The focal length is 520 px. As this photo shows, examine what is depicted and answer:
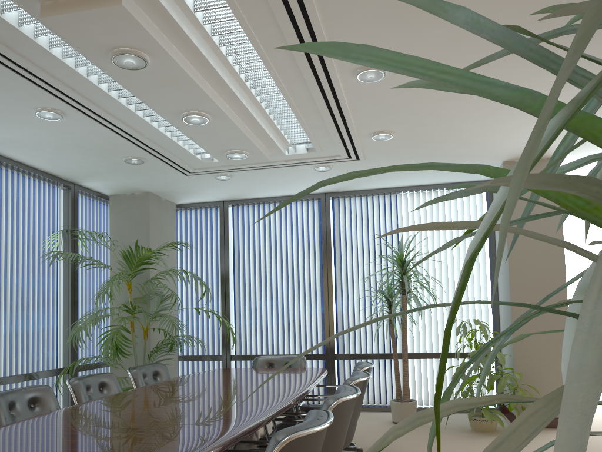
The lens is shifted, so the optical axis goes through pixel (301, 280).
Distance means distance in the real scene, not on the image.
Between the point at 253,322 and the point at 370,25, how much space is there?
504 centimetres

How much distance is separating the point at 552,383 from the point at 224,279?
4.47 meters

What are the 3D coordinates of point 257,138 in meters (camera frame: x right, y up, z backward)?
(-0.40, 1.30, -4.72)

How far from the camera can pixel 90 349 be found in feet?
22.3

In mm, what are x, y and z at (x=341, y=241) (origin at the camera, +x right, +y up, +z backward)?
(572, 571, -7366)

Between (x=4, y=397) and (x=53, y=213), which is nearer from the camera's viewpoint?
(x=4, y=397)

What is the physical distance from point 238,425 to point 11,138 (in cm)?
380

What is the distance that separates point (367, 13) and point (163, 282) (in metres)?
5.09

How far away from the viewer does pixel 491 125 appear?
4847mm

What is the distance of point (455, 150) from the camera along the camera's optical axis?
18.3 feet

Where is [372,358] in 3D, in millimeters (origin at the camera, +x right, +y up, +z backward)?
(974, -1047, -7068)

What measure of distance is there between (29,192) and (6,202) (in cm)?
40

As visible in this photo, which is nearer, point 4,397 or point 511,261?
point 4,397

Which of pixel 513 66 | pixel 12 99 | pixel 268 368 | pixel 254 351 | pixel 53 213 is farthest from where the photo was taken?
pixel 254 351

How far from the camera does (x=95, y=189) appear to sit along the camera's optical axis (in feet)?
22.3

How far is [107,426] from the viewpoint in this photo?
280 cm

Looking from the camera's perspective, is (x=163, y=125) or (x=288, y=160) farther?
(x=288, y=160)

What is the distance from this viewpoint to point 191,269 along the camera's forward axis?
7857 millimetres

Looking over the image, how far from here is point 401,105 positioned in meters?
4.32

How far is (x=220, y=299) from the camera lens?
7674 millimetres

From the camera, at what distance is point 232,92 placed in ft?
12.3

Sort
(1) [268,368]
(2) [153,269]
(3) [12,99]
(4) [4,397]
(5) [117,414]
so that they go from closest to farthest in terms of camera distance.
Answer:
(5) [117,414] < (4) [4,397] < (3) [12,99] < (1) [268,368] < (2) [153,269]

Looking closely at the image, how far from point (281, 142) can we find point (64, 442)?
11.5 feet
